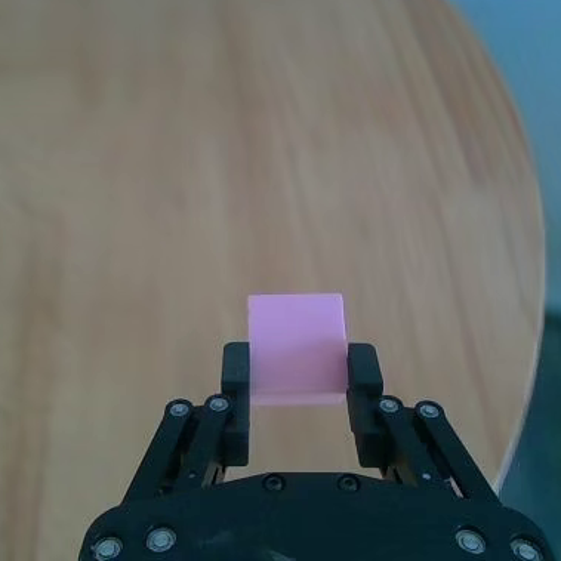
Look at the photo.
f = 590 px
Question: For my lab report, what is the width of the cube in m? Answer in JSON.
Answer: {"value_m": 0.028}

